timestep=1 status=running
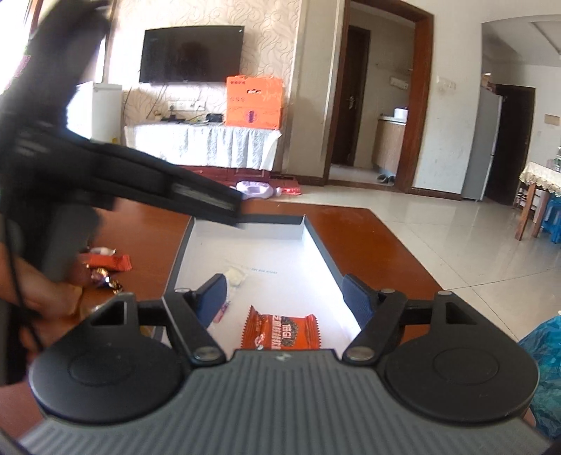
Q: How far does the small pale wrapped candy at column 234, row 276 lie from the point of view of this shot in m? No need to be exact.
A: 0.3 metres
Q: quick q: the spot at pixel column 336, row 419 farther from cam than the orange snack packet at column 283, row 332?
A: No
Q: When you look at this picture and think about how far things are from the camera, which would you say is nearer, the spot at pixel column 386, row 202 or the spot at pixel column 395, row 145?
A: The spot at pixel column 386, row 202
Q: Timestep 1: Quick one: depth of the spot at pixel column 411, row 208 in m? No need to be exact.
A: 2.2 metres
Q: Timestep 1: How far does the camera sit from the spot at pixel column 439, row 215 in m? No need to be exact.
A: 2.1 metres
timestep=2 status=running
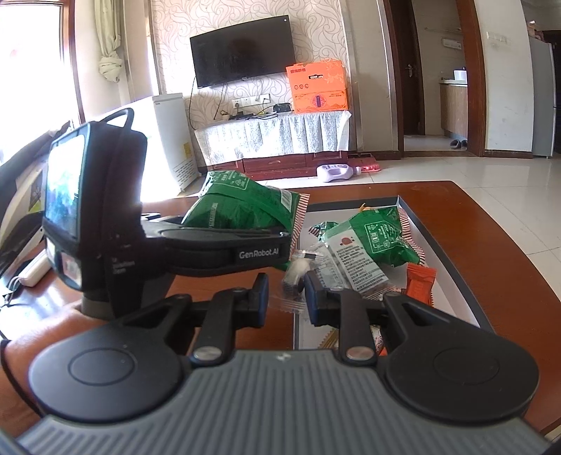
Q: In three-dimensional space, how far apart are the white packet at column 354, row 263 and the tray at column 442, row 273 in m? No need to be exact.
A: 0.1 metres
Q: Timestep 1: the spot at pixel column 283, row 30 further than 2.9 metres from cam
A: No
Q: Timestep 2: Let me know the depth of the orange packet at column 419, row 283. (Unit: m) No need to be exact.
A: 0.2 metres
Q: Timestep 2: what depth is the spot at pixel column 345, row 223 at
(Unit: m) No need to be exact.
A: 0.3 metres
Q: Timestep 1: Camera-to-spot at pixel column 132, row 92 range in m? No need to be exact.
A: 2.0 metres
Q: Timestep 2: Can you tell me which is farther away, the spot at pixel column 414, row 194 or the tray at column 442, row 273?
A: The spot at pixel column 414, row 194
